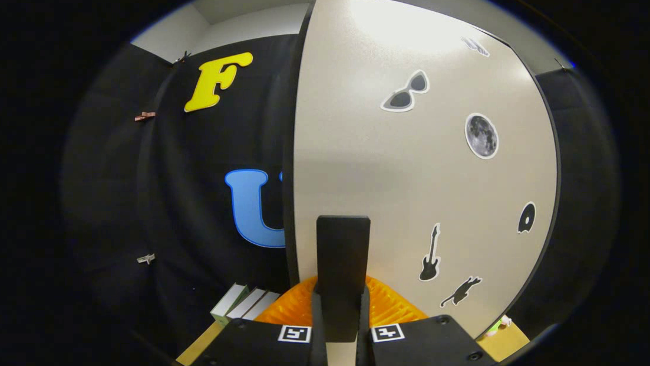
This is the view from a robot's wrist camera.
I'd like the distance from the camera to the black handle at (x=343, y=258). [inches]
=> Somewhere near 4.6in.
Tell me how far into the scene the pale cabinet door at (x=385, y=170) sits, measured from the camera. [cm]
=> Depth: 15.3cm.
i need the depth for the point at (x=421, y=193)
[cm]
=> Roughly 15.1cm from the viewpoint.
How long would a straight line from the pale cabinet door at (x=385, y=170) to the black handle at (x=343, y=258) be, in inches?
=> Somewhere around 3.4in.
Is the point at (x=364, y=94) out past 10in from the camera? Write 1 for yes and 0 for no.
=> 0
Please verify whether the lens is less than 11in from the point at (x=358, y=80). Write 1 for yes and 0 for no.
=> 1
